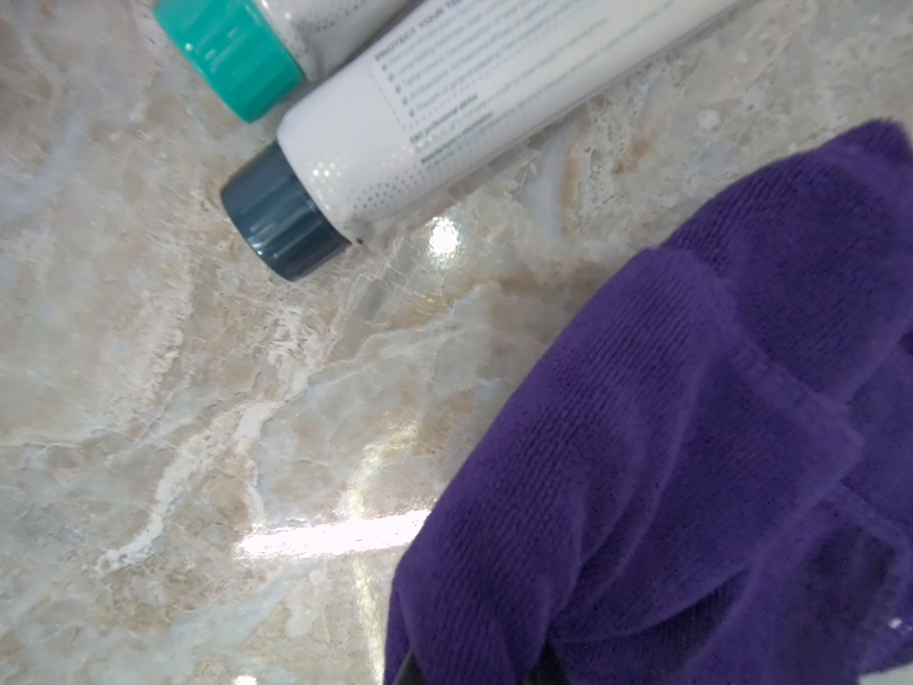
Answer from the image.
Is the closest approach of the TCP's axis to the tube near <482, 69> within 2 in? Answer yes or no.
No
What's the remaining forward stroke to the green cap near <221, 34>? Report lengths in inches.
2.2
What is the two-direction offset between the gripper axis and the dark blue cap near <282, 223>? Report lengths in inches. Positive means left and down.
(2.0, -2.9)
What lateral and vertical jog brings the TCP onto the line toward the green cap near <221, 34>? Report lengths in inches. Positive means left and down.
(2.4, -4.4)
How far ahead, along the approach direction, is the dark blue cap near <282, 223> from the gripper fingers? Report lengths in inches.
1.9
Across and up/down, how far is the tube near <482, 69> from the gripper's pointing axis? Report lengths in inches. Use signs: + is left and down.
(0.2, -4.1)
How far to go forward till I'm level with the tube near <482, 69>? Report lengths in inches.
2.4
